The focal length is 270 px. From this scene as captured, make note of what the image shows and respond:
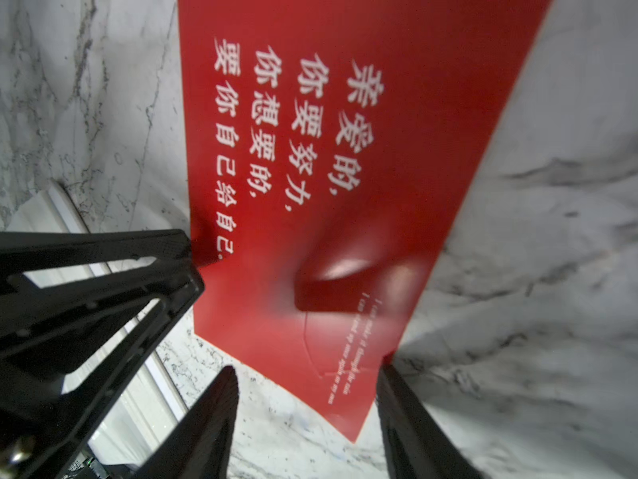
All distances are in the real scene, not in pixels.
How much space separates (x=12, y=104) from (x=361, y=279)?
0.718 feet

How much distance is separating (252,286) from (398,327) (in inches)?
2.26

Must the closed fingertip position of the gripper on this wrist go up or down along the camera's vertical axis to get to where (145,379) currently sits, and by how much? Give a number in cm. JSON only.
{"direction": "down", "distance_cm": 4.2}

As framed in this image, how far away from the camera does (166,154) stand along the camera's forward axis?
0.338 feet

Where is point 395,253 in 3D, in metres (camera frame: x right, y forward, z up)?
(0.021, 0.076, -0.004)

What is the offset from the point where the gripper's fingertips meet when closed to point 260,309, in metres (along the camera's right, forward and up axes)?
(-0.021, 0.014, 0.021)

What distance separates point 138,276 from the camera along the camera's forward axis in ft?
0.31

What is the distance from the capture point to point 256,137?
0.08 meters

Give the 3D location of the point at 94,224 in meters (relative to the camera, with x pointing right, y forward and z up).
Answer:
(-0.130, 0.149, 0.008)

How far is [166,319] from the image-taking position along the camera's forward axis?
0.11 m

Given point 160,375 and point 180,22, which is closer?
point 180,22

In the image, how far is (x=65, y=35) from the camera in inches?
4.13

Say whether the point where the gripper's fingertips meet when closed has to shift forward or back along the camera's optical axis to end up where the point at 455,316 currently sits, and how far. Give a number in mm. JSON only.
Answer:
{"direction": "back", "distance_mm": 22}

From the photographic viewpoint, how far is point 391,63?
60mm

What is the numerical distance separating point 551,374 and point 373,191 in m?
0.06

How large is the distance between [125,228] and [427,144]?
0.15 metres

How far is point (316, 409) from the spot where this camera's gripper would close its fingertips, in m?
0.03

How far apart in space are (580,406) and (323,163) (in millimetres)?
86

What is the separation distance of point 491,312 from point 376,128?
52 mm

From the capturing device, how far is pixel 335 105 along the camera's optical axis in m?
0.07

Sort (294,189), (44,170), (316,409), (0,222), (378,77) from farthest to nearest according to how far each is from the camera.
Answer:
1. (0,222)
2. (44,170)
3. (316,409)
4. (294,189)
5. (378,77)

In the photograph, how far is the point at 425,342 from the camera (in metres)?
0.08

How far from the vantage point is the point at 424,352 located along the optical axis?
83mm

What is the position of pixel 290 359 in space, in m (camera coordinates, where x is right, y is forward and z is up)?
(-0.013, 0.114, -0.047)

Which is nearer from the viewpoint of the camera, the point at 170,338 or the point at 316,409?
the point at 316,409

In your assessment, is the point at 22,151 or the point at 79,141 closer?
the point at 79,141

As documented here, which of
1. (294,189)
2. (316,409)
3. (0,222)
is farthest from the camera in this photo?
(0,222)
